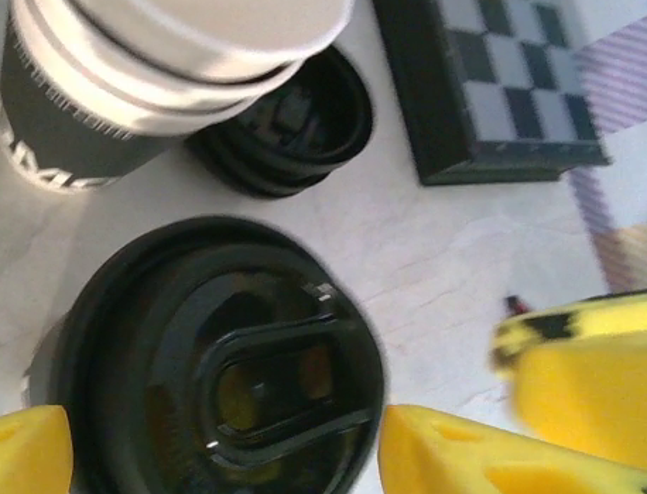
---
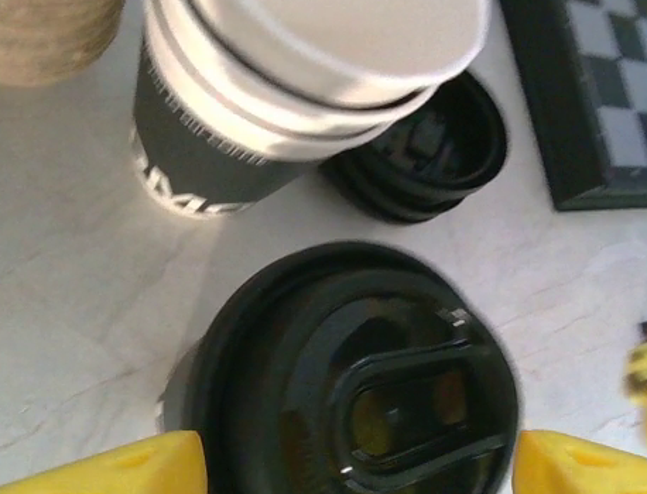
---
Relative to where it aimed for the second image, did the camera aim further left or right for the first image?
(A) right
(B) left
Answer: (A) right
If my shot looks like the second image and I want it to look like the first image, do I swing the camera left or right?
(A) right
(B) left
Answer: (A) right
